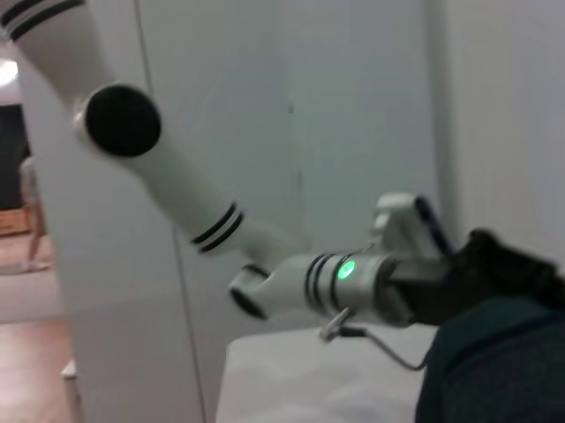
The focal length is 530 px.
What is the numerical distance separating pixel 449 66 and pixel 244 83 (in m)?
0.41

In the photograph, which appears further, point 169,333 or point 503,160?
point 169,333

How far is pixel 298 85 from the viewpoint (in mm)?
1111

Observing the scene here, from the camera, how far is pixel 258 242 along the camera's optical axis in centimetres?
51.1

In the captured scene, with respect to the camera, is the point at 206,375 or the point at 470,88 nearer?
the point at 470,88

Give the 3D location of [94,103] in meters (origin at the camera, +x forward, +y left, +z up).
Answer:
(0.431, 0.155, 0.088)

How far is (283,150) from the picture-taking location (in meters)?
1.14

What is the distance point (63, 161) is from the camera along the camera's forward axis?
44.39 inches

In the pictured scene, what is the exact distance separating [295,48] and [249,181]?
11.53 inches

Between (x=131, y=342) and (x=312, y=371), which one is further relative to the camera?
(x=131, y=342)

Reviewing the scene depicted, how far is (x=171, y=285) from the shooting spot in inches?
46.10

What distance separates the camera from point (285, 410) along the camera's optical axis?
0.55 metres

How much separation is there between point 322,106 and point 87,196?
532 mm

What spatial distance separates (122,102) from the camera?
439 mm

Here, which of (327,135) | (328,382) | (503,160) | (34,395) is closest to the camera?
(328,382)

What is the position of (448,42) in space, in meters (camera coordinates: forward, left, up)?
(1.066, -0.317, 0.338)

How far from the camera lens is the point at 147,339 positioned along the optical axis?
120.3 centimetres

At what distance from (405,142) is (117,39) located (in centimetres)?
62.9

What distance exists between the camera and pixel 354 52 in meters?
1.10

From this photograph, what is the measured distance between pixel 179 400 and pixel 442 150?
809mm

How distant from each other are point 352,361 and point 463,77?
2.078 feet

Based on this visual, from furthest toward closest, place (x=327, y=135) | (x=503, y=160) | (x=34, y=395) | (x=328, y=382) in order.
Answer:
(x=34, y=395)
(x=327, y=135)
(x=503, y=160)
(x=328, y=382)

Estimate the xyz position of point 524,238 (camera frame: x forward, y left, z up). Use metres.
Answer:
(0.889, -0.390, -0.041)
